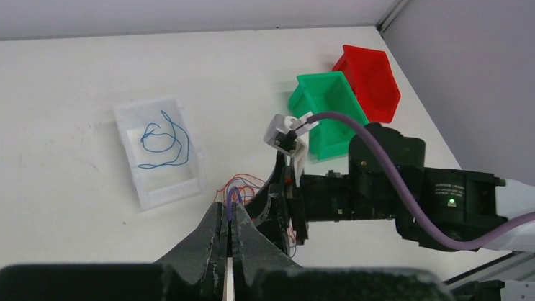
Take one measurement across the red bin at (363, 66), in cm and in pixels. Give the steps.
Physical size ≈ 19.5 cm
Edge pixels: (346, 44), (395, 111)
Apparent size = √((395 - 346)² + (111 - 44)²) = 83 px
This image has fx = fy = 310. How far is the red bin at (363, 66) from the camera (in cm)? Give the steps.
Distance = focal length × physical size / apparent size = 310 × 19.5 / 83 = 72.8 cm
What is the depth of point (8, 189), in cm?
51.3
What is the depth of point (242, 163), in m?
0.635
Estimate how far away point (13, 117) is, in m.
0.564
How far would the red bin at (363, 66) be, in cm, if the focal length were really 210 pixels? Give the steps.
Distance = focal length × physical size / apparent size = 210 × 19.5 / 83 = 49.3 cm
